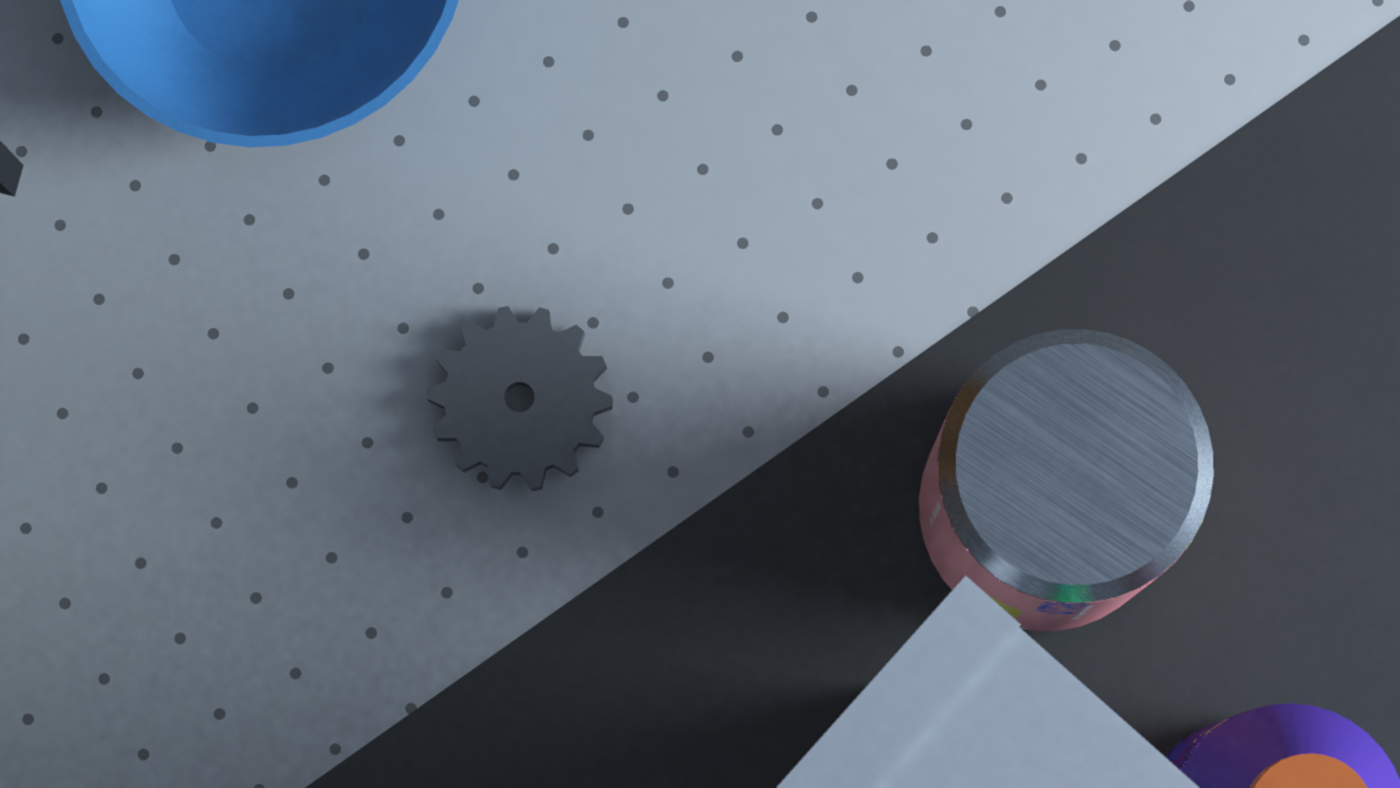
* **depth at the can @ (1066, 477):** 3.6 feet
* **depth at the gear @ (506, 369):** 4.0 feet
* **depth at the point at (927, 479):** 3.8 feet
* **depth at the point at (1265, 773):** 3.6 feet
